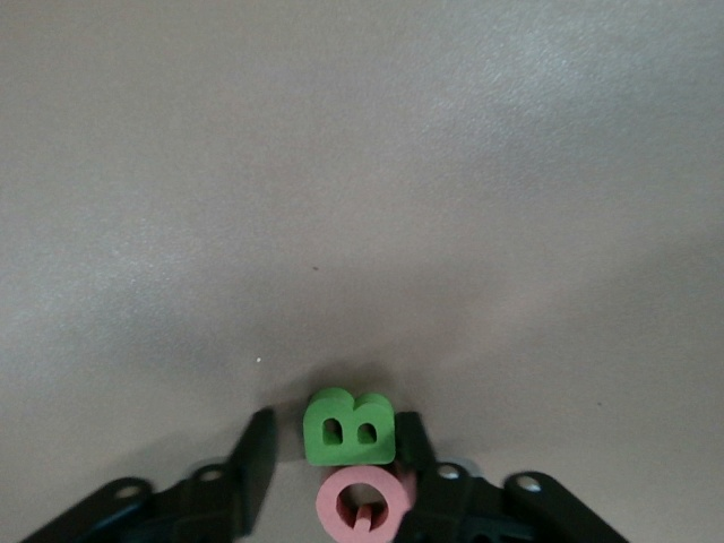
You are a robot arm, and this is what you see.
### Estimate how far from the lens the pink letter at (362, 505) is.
0.156 meters

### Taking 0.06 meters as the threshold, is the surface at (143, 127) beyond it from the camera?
yes

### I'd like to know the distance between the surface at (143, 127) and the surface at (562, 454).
0.182 meters

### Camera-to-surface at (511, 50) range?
0.135 meters

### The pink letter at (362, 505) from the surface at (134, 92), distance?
0.162 meters

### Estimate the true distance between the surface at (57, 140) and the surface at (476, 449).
0.179 meters

